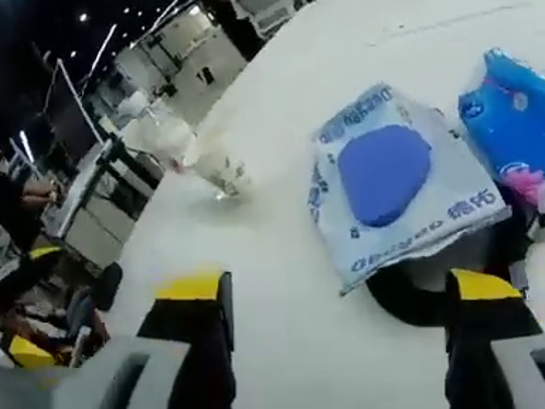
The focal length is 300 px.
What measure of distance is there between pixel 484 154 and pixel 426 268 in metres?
0.090

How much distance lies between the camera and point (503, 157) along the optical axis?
14.7 cm

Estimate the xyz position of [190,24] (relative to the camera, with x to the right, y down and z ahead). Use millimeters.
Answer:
(-1745, -3274, 4822)

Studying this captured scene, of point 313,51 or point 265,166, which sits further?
point 313,51

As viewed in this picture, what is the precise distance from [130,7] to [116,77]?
1451 millimetres

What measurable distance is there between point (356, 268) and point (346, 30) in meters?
0.538

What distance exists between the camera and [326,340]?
0.193m

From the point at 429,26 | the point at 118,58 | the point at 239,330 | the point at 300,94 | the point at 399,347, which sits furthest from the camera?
the point at 118,58

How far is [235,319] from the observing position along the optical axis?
26.3cm

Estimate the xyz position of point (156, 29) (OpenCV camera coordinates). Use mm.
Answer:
(-2555, -3325, 4987)

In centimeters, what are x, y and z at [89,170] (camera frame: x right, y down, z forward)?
(-45.2, -5.6, 63.1)

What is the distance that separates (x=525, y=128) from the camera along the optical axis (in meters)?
0.140

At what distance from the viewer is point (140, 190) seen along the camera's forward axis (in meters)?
1.709

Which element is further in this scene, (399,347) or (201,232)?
(201,232)

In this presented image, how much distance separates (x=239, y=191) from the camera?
353mm

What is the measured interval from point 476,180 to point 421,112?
0.103 meters

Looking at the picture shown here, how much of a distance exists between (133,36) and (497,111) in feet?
21.733

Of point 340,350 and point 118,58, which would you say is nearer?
point 340,350

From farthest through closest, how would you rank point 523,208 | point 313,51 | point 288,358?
point 313,51
point 288,358
point 523,208

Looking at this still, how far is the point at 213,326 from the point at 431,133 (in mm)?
202

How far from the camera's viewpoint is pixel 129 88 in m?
5.437

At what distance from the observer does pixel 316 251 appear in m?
0.247

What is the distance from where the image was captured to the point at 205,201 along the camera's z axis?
43.8 cm
